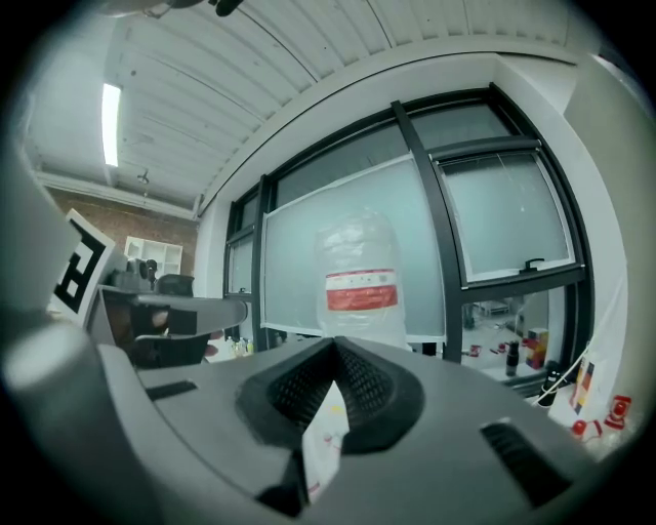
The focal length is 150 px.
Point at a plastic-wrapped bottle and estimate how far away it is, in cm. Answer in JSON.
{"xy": [361, 292], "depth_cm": 36.3}
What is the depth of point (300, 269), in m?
1.277
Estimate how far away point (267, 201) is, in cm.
171.9
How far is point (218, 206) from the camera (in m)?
2.028
